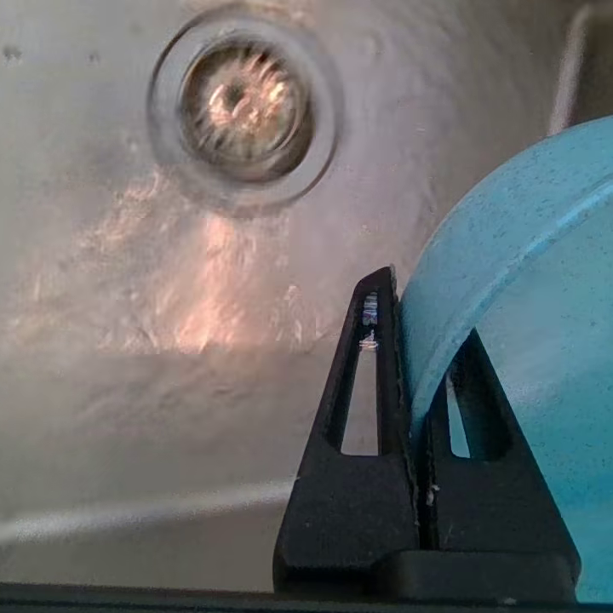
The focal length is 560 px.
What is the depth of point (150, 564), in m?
0.34
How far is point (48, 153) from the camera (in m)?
0.30
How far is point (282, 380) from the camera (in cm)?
39.4
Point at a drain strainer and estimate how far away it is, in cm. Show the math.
Location: (243, 107)
Edges: (149, 96), (336, 127)
Span in pixels = √((336 - 149)² + (127 - 96)²) = 190 px
Physical span ≈ 11.3 cm
Distance from the camera = focal length × physical span / span in pixels = 560 × 11.3 / 190 = 33.3 cm
